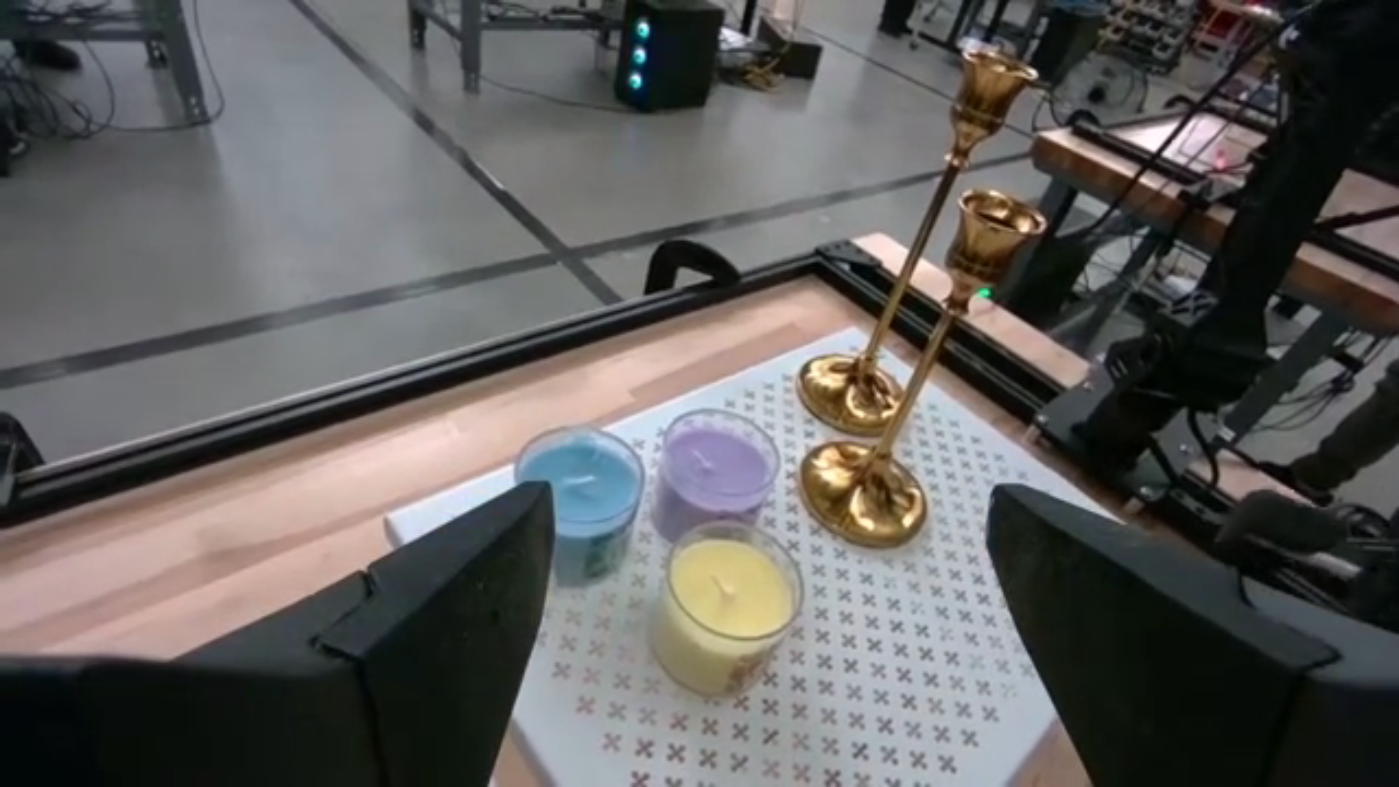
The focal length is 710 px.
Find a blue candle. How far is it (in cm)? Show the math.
Pixel: (575, 457)
Edges: (562, 428), (616, 567)
Size in the image = √((616 − 562)² + (567 − 428)²) = 149 px
Real size ≈ 6.2 cm
Distance = focal length × real size ÷ size in the image = 710 × 6.2 ÷ 149 = 29.5 cm
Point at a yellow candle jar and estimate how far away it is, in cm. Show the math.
Pixel: (731, 600)
Edges: (677, 682), (762, 534)
Size in the image = √((762 − 677)² + (682 − 534)²) = 171 px
Real size ≈ 6.3 cm
Distance = focal length × real size ÷ size in the image = 710 × 6.3 ÷ 171 = 26.2 cm
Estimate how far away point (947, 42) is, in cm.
561.6
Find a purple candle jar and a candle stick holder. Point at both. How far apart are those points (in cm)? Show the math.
Purple candle jar: pixel (715, 477), depth ≈ 30.1 cm
Candle stick holder: pixel (847, 392), depth ≈ 40.7 cm
Offset across the image ≈ 8.5 cm
Depth offset = 40.7 − 30.1 = 10.6 cm
Total distance = √(offset across the image² + depth offset²) = √(8.5² + 10.6²) = 13.6 cm
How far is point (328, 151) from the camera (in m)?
2.62
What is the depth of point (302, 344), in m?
1.81
